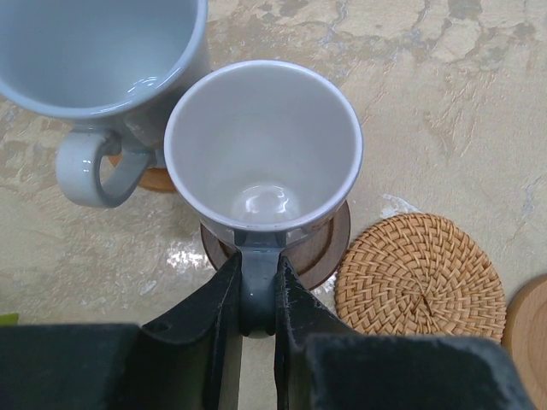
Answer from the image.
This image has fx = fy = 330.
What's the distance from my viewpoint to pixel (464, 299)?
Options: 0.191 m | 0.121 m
0.191 m

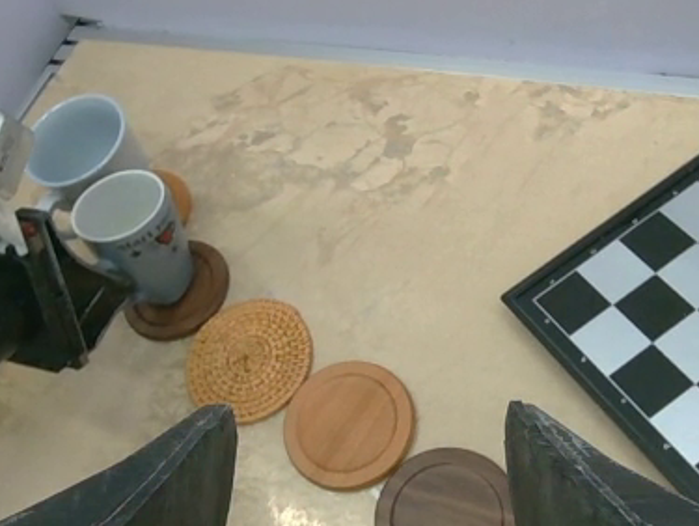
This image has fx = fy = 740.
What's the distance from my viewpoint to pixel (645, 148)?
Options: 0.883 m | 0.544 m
0.544 m

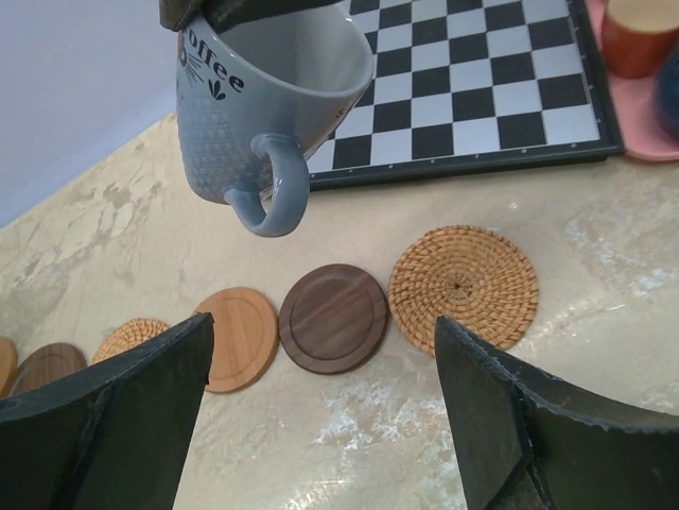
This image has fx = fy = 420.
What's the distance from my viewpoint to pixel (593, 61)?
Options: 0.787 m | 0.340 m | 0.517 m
0.340 m

